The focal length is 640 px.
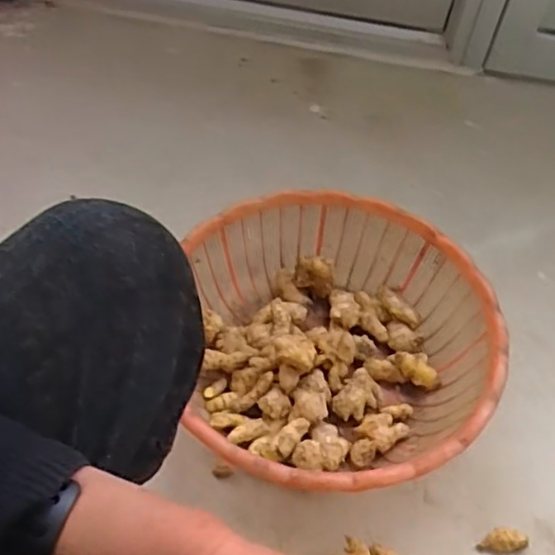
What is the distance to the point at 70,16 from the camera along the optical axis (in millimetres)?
1161

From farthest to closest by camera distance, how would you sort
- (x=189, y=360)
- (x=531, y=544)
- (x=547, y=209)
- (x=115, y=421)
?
1. (x=547, y=209)
2. (x=531, y=544)
3. (x=189, y=360)
4. (x=115, y=421)

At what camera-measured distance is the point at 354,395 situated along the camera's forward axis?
0.70 m

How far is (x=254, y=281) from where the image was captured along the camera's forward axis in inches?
31.33

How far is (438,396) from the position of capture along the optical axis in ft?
2.34

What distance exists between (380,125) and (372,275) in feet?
1.13

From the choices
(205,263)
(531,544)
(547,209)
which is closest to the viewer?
(531,544)

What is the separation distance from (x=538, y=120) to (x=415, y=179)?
0.25m

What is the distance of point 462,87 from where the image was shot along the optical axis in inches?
42.98

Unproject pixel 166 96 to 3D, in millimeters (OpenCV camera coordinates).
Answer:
(-188, -305, 1081)

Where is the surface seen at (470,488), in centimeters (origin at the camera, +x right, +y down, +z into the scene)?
(20.1, 22.1, 66.4)

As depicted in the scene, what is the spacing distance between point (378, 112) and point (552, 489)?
632mm

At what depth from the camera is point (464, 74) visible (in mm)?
1116

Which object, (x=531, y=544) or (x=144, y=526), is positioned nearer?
(x=144, y=526)

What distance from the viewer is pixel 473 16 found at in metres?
1.07

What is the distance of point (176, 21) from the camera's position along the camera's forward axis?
1146 millimetres

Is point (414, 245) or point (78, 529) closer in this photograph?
point (78, 529)

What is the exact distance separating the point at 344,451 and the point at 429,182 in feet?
1.51

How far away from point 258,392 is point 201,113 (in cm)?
53.2

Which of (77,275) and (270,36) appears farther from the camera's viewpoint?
(270,36)

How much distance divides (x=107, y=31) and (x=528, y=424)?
94.5cm

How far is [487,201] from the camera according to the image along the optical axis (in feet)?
3.06

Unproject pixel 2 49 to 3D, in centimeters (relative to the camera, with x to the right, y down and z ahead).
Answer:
(-47.8, -39.5, 110.7)
